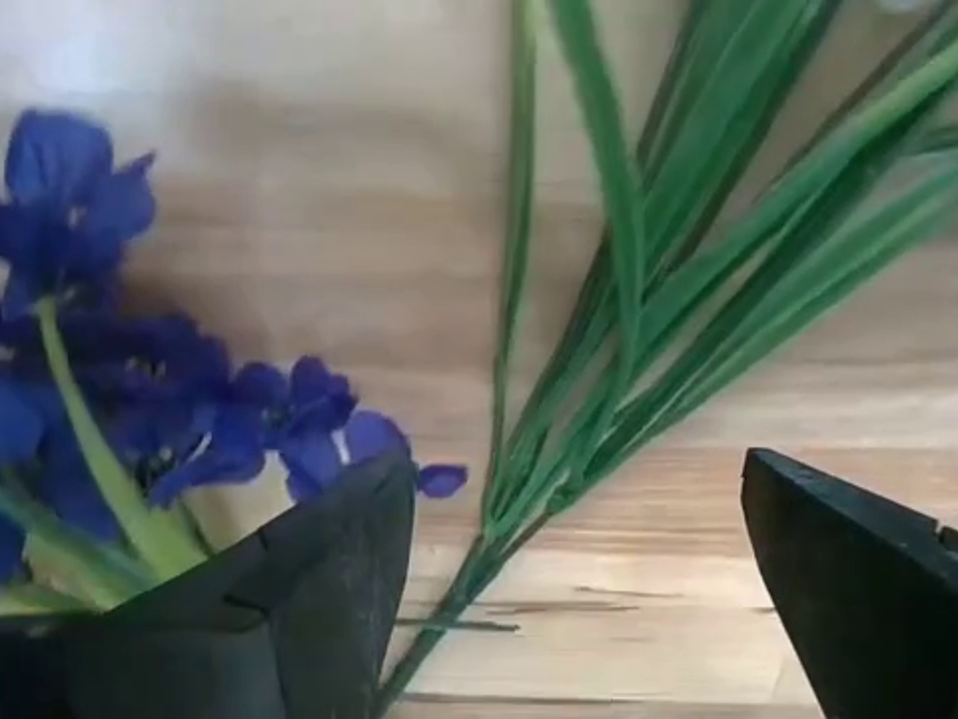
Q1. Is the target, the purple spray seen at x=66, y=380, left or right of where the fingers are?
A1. left

